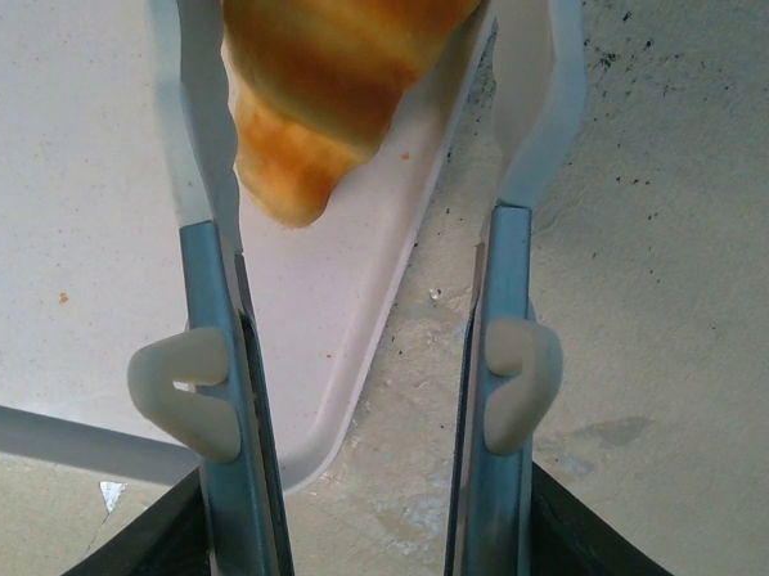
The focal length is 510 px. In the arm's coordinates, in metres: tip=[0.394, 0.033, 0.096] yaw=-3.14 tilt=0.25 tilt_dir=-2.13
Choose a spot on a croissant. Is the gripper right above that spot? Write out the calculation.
Croissant: at (324, 70)
Spot straight below the gripper: (333, 333)
Error right in the image ≈ -0.003 m
Error up in the image ≈ 0.079 m
Image right, in the arm's axes = (cos(yaw), sin(yaw)) = (cos(-3.14), sin(-3.14)) = (-1.000, -0.002)
Image up, in the arm's axes = (-sin(yaw), cos(yaw)) = (0.002, -1.000)
Move = error right × image right + error up × image up = -0.003 × (-1.000, -0.002) + 0.079 × (0.002, -1.000) = (0.003, -0.079) m
Target = tip + move = (0.394, 0.033) + (0.003, -0.079) = (0.397, -0.046) m
Length of the move = √(0.003² + (-0.079)²) = 0.079 m
Lined up (within 0.02 m)? 0.079 ≥ 0.02, so no
